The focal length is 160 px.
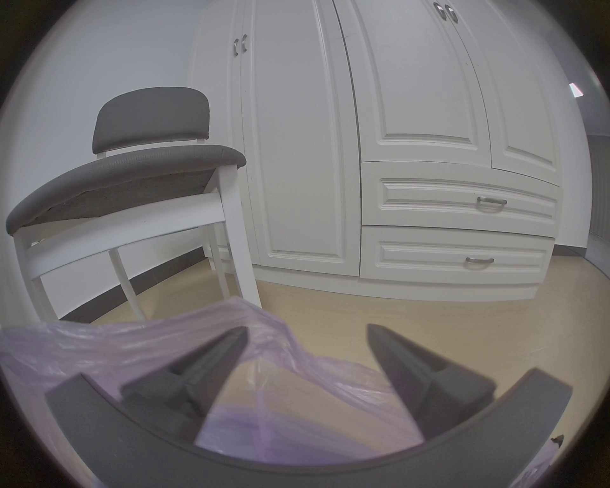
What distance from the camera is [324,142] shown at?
43.5cm

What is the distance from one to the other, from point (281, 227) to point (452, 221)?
54.5 centimetres

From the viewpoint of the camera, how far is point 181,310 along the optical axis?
20.84 inches

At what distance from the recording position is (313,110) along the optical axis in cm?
41.0

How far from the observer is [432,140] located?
325 millimetres

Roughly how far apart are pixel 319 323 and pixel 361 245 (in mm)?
273

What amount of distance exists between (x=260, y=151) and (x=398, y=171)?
444 mm

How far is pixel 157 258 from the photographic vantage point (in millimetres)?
733

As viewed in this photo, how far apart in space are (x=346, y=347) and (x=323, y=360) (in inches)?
2.77

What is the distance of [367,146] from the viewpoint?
398 mm

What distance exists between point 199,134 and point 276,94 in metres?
0.28

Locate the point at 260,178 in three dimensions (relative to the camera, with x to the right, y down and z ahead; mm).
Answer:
(-159, -234, 552)

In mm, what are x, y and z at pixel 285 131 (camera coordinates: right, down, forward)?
(-62, -361, 463)

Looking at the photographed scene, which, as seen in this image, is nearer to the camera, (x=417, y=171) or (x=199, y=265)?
(x=417, y=171)

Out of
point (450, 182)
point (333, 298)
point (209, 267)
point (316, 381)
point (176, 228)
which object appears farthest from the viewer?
point (209, 267)

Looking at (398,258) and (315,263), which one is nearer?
(398,258)

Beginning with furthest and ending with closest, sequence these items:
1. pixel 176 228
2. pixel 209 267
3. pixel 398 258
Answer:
pixel 209 267 → pixel 398 258 → pixel 176 228

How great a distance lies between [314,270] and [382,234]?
27.0 cm

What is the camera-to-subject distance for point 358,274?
53.7cm

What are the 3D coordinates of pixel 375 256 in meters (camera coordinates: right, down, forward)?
(0.223, 0.037, 0.493)

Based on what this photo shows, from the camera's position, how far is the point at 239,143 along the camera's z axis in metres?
0.53

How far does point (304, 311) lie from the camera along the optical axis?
525mm

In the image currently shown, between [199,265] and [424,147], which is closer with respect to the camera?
[424,147]
